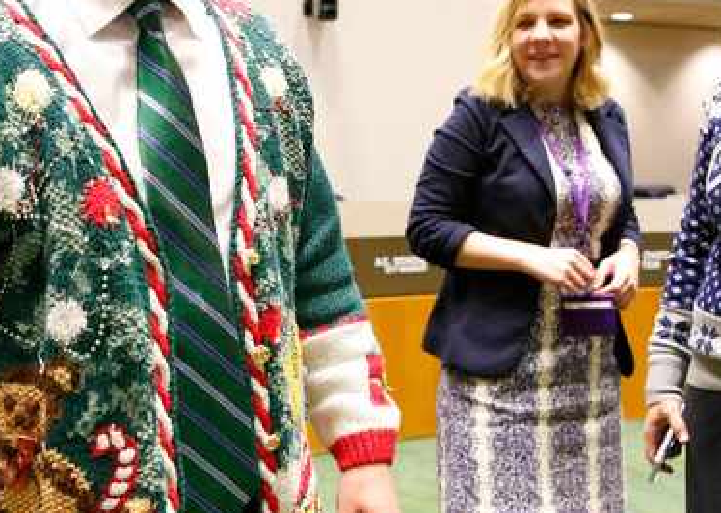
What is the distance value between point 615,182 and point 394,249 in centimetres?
313

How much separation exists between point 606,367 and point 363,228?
124 inches

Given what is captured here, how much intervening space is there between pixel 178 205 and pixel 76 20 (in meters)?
0.18

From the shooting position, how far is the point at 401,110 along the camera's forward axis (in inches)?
272

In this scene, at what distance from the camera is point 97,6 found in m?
1.03

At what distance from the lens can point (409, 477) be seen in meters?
4.94

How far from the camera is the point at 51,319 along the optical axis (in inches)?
37.5

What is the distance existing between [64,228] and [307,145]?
12.8 inches

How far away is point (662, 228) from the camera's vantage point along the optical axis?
233 inches

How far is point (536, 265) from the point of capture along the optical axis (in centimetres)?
213

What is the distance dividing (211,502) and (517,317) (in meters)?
1.26

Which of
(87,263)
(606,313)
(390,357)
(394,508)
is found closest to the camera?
(87,263)

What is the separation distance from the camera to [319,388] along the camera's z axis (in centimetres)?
124

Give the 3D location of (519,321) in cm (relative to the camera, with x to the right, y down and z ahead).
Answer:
(29, 12, 221)

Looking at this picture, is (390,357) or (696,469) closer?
(696,469)

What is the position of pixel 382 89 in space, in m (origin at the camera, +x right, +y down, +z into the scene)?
(0.13, -0.96, 6.85)

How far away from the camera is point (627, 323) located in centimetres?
592

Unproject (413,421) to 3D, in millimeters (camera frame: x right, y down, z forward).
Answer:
(248, 775, 5633)

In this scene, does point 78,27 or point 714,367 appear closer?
point 78,27

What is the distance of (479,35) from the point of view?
7.07 m

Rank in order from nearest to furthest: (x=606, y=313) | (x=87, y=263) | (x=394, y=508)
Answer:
(x=87, y=263) → (x=394, y=508) → (x=606, y=313)

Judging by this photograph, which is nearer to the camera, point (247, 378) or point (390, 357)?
point (247, 378)

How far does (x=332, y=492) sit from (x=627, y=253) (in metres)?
2.47
